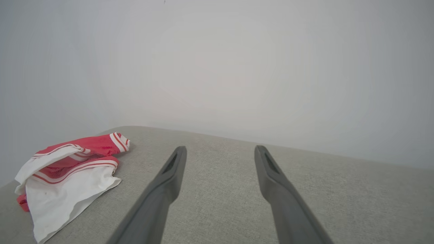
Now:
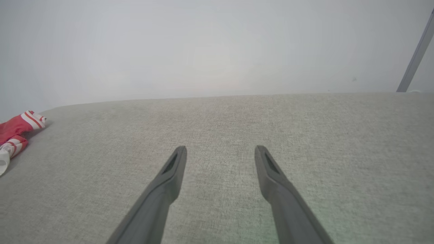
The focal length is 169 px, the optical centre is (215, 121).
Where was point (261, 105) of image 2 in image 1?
[332, 172]
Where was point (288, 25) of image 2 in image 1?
[353, 93]
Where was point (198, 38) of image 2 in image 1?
[264, 90]
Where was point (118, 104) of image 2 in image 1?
[190, 139]
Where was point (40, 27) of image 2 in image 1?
[129, 60]
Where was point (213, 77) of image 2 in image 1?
[270, 124]
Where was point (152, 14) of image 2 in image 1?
[228, 66]
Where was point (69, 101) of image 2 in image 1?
[133, 119]
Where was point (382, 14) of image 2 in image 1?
out of view
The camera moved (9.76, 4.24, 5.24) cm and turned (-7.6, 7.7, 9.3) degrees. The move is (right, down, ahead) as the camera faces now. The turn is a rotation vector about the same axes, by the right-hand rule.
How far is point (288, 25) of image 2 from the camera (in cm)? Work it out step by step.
Same point in image 1: (353, 93)
Lens distortion: small
With the camera's turn undone = (353, 93) rotated by (7.6, -7.7, -9.3) degrees = (316, 54)
Disparity in y = 54 - 25 = 29 px
Pixels from centre = 54 - 121 = -67 px
Depth = (focal length · move down - pixels from centre · move ahead) / disparity = (169 · 4.24 - (-67) · 5.24) / 29 = (716.56 - (-351.08)) / 29 = 1067.64 / 29 = 36.8 cm
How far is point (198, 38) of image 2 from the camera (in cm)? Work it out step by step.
Same point in image 1: (264, 90)
Lens distortion: small
With the camera's turn undone = (264, 90) rotated by (7.6, -7.7, -9.3) degrees = (234, 62)
Disparity in x = 234 - 198 = 36 px
Pixels from centre = 234 - 215 = 19 px
Depth = (focal length · move right - pixels from centre · move ahead) / disparity = (169 · 9.76 - 19 · 5.24) / 36 = (1649.44 - 99.56) / 36 = 1549.88 / 36 = 43.1 cm
